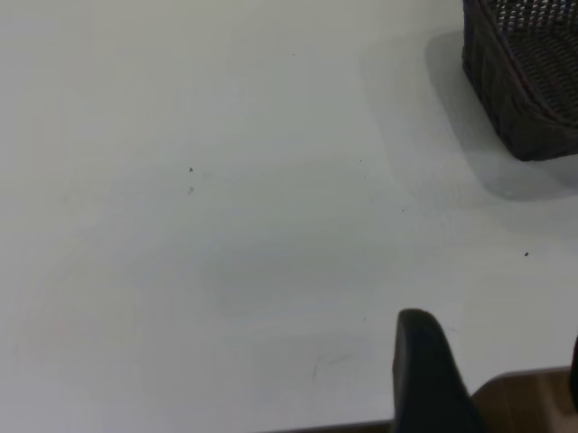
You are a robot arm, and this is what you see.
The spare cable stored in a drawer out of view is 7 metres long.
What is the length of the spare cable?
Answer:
7 metres
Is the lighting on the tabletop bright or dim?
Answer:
The tabletop is fairly brightly lit, with a soft shadow near the top right.
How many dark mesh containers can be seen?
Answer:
One
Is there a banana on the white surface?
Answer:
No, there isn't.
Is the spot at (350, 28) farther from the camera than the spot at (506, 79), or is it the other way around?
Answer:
spot at (350, 28)
